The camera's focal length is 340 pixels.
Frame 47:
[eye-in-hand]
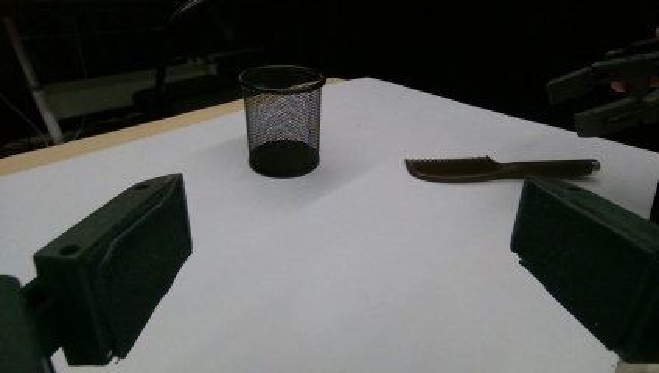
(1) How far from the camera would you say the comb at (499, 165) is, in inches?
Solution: 15.4
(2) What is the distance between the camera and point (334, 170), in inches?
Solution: 15.3
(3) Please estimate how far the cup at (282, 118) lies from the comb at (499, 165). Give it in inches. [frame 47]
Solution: 10.1
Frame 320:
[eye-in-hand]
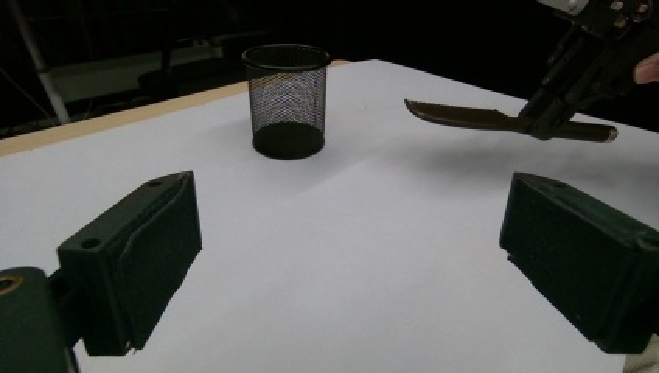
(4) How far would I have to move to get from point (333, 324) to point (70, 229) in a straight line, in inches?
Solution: 8.7
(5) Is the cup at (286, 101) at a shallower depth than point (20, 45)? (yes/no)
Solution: yes
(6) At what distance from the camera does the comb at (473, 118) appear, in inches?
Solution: 12.7
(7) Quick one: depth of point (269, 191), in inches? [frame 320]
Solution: 12.5
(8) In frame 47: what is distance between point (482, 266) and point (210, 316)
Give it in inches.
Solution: 8.2
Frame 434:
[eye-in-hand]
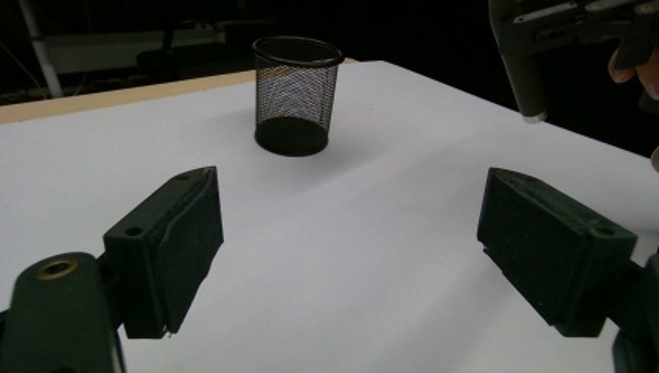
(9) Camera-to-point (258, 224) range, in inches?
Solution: 10.5
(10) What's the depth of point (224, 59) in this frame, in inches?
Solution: 48.1
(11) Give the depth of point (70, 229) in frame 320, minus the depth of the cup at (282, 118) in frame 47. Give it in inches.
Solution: -2.7
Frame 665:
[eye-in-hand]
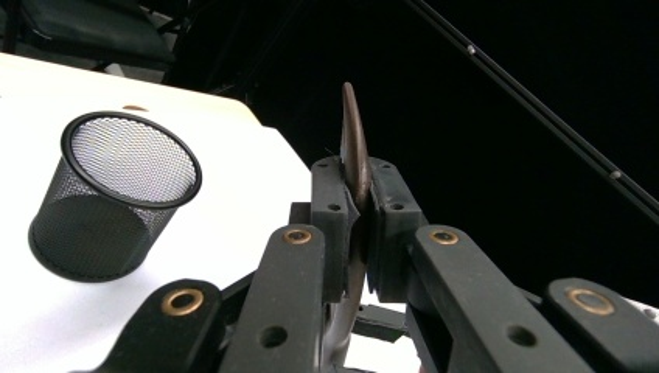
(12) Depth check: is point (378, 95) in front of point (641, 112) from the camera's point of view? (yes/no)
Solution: no
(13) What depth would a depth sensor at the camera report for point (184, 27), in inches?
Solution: 43.5
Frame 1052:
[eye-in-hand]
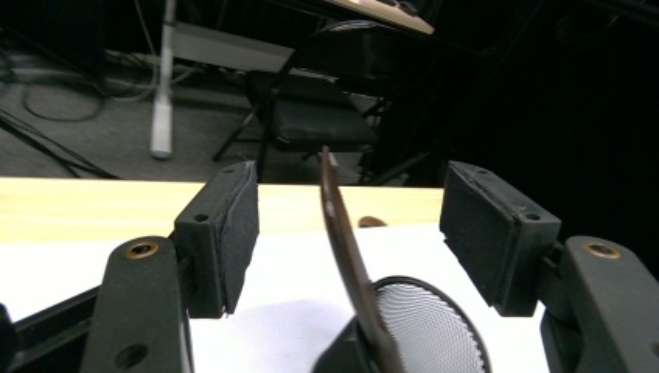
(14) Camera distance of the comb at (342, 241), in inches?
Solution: 5.3
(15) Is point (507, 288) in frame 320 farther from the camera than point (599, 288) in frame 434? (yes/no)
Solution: yes
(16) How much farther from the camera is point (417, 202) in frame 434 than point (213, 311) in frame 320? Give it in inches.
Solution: 4.2
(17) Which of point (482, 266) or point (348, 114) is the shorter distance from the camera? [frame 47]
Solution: point (482, 266)
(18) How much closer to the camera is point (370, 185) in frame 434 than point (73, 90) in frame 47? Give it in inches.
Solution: 41.9
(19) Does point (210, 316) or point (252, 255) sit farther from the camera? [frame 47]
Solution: point (252, 255)
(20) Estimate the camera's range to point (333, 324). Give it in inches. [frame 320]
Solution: 8.2
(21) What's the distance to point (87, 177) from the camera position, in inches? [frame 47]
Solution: 13.9
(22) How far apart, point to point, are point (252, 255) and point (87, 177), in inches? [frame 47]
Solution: 8.7
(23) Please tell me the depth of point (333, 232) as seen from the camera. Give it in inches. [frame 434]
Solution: 10.7
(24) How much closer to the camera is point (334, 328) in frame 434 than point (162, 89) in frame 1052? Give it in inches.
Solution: 48.8
